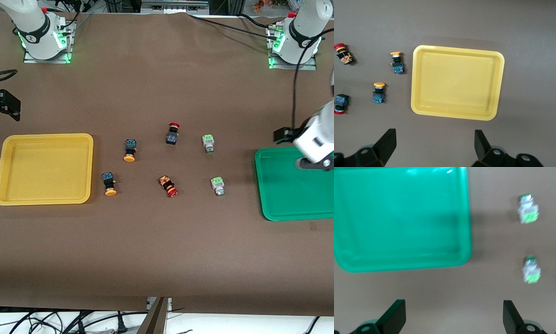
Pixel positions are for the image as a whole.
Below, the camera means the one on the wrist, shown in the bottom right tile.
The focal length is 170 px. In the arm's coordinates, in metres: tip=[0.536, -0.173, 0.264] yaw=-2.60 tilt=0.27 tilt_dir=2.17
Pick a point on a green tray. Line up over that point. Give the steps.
Green tray: at (466, 200)
Where the gripper would land: (459, 228)
Error right in the picture ≈ 0.019 m
Error up in the picture ≈ 0.071 m
Picture right, in the arm's axes = (cos(yaw), sin(yaw)) = (cos(-2.60), sin(-2.60)) = (-0.857, -0.516)
Picture up, in the arm's axes = (-sin(yaw), cos(yaw)) = (0.516, -0.857)
Move = error right × picture right + error up × picture up = 0.019 × (-0.857, -0.516) + 0.071 × (0.516, -0.857) = (0.020, -0.071) m
Goal = tip + move = (0.536, -0.173) + (0.020, -0.071) = (0.556, -0.244) m
Distance to move = √(0.020² + (-0.071)²) = 0.074 m
Lined up before moving (within 0.02 m)? 0.074 ≥ 0.02, so no
